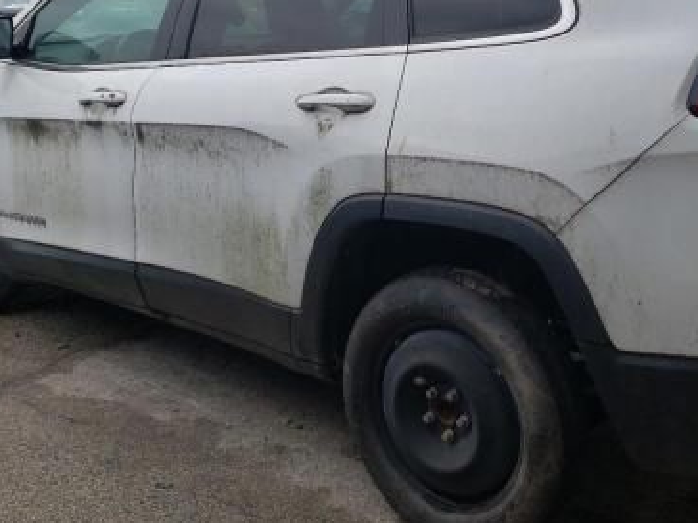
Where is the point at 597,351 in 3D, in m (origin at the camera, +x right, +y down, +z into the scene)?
(0.58, 0.21, 2.41)

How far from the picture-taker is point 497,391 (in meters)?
2.65

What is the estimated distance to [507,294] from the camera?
105 inches

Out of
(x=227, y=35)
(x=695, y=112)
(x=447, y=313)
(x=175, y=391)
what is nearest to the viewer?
(x=695, y=112)

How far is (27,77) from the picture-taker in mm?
4228

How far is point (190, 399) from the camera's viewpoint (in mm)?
4004

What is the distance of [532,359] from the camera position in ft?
8.42

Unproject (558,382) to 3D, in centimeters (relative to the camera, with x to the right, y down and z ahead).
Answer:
(52, 30, 257)

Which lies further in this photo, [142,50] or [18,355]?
[18,355]

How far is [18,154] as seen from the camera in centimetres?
427

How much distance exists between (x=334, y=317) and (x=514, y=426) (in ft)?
2.35

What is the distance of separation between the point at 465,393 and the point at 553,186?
0.63m

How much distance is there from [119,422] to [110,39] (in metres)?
1.42

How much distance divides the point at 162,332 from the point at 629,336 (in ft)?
9.32

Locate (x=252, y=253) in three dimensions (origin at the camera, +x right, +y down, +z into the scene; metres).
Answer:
(-0.30, -0.02, 3.29)

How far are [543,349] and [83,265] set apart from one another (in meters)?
2.11

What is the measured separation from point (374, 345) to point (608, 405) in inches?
30.3

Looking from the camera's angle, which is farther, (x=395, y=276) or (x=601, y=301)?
(x=395, y=276)

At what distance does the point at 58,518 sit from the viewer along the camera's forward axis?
10.3 feet

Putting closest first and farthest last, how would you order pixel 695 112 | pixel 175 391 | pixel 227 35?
pixel 695 112
pixel 227 35
pixel 175 391

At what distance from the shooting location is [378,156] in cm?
280

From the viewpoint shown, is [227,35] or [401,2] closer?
[401,2]

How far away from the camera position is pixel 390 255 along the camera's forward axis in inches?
121
